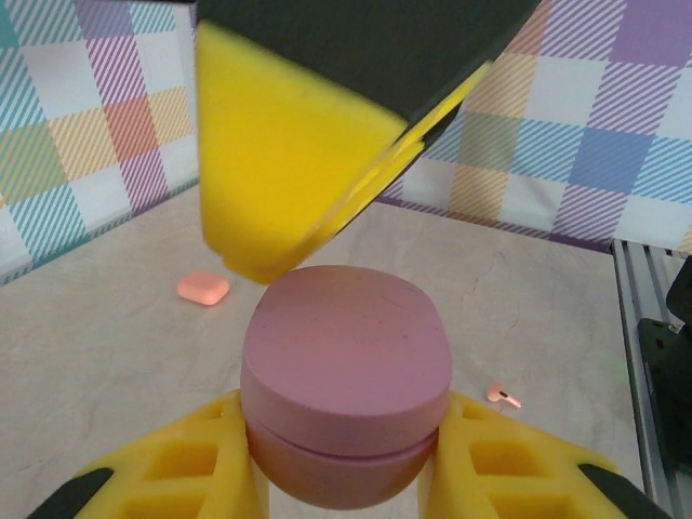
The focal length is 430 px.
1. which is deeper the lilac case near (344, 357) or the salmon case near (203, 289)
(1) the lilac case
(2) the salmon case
(2) the salmon case
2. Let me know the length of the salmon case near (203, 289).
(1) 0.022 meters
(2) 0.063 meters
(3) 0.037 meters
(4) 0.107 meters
(2) 0.063 meters
